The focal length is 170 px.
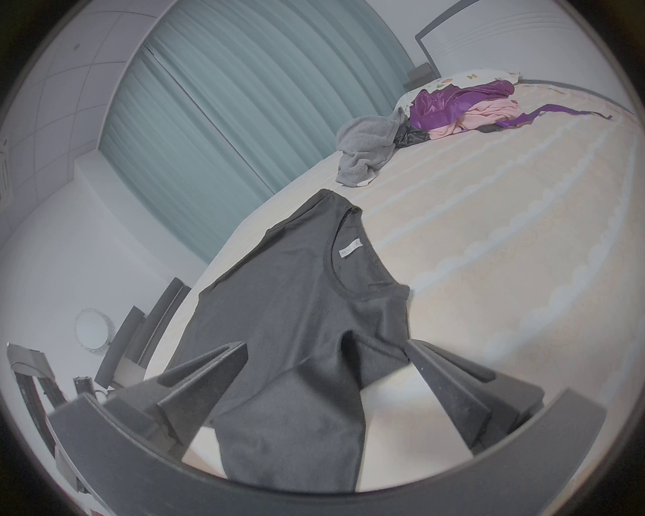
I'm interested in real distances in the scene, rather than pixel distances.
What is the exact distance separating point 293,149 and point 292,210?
113.2 cm

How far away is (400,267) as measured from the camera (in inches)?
6.47

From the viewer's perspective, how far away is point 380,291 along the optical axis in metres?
0.154

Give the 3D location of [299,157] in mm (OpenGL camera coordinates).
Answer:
(-192, 887, -1407)

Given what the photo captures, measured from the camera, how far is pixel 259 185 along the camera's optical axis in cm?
158.2

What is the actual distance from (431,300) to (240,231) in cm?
115.6

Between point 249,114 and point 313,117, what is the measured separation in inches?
22.06

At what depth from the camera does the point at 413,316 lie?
4.93 inches

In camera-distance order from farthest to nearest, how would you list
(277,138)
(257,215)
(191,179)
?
(191,179) > (277,138) > (257,215)

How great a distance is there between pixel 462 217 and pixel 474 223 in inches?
0.69

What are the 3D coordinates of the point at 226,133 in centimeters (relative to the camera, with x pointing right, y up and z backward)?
(-87.3, 113.4, -126.2)

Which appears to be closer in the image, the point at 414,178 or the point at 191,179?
the point at 414,178

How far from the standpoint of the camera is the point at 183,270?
202.1cm

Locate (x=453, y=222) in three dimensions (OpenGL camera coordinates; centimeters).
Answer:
(13.9, 3.7, -15.4)

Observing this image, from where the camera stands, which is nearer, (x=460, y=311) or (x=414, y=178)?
(x=460, y=311)

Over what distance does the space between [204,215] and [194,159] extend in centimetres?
66.8

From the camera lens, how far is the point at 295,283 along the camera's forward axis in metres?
0.251

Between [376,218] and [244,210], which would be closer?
[376,218]

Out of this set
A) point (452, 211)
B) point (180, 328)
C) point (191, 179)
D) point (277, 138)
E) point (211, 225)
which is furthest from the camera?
point (211, 225)

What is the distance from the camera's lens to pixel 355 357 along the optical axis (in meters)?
0.124

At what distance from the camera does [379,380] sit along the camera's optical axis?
4.21 inches

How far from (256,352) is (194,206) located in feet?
7.363

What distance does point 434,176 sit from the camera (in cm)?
22.5
